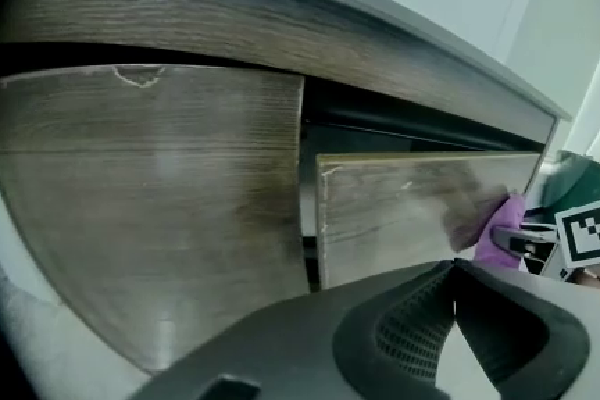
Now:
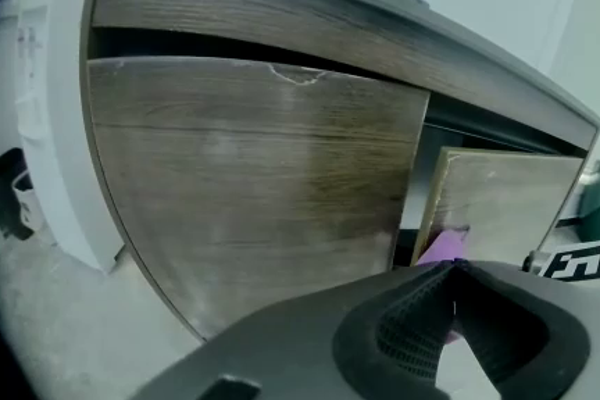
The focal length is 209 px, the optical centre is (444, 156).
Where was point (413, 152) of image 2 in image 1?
[294, 160]
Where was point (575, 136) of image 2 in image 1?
[531, 129]
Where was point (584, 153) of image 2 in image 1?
[540, 147]
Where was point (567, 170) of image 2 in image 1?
[521, 168]
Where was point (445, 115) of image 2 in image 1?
[342, 110]
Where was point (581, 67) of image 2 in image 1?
[541, 57]
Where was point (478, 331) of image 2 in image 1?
on the gripper
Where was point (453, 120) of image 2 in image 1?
[355, 114]
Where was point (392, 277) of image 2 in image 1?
on the gripper
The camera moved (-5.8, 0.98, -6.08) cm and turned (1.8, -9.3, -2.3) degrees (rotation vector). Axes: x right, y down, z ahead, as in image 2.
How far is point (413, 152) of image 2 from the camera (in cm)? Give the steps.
Match in image 1: (294, 160)
Lens distortion: too large to triangulate
Estimated depth ≈ 23.0 cm
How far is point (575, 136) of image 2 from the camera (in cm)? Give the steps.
Match in image 1: (531, 129)
Lens distortion: too large to triangulate
Estimated depth ≈ 35.7 cm
